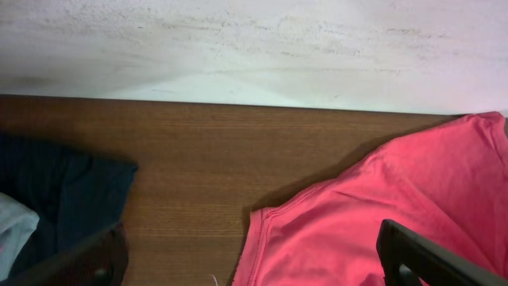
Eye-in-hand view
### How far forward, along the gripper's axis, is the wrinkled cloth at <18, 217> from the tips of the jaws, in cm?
8.0

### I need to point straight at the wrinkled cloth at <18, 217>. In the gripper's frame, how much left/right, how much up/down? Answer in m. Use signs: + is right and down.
(-0.181, 0.065)

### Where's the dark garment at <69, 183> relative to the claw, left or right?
left

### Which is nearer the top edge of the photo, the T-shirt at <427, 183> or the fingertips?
the T-shirt at <427, 183>

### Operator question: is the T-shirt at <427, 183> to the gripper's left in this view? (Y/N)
N

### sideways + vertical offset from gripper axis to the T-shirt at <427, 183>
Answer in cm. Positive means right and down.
(21.3, 11.0)

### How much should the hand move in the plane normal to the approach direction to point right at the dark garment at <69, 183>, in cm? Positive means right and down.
(-15.7, 5.5)

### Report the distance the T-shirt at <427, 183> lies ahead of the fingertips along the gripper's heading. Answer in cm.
19.1

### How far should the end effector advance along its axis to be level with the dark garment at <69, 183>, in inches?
4.3

